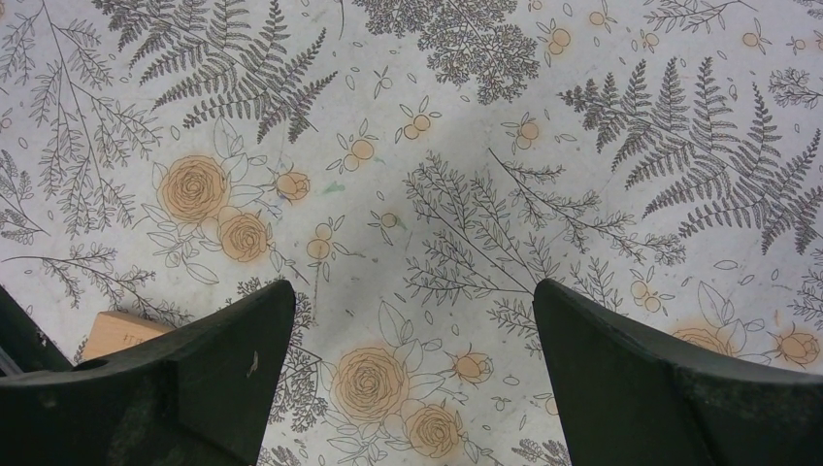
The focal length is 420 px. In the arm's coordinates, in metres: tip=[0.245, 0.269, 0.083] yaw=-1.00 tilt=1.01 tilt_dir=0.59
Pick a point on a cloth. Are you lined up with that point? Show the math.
Cloth: pixel (415, 154)
Going straight down, the gripper lands at: (420, 291)
Gap right in the image ~ -0.002 m
Gap up in the image ~ 0.076 m
Image right, in the arm's axes = (cos(yaw), sin(yaw)) = (cos(-1.00), sin(-1.00)) = (0.540, -0.841)
Image up, in the arm's axes = (-sin(yaw), cos(yaw)) = (0.841, 0.540)
Move = gap right * image right + gap up * image up = -0.002 * (0.540, -0.841) + 0.076 * (0.841, 0.540) = (0.063, 0.043) m
Goal = tip + move = (0.245, 0.269) + (0.063, 0.043) = (0.308, 0.312) m
Distance to move = sqrt(0.063**2 + 0.043**2) = 0.076 m
Lined up (within 0.02 m)? 0.076 >= 0.02, so no
